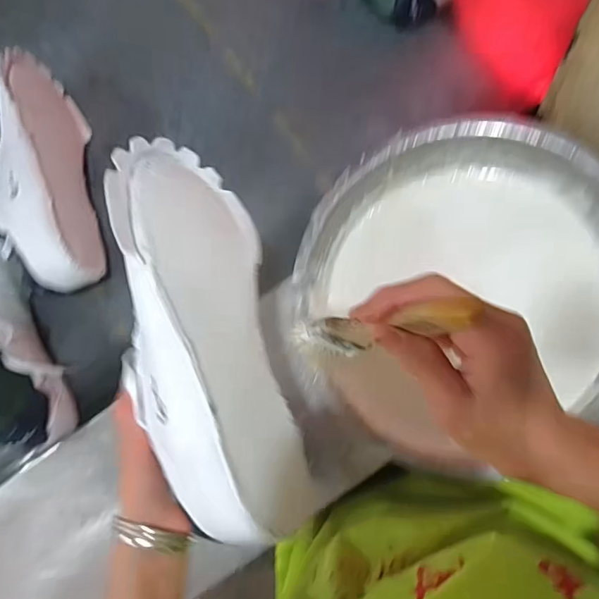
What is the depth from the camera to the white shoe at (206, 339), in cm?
34.3
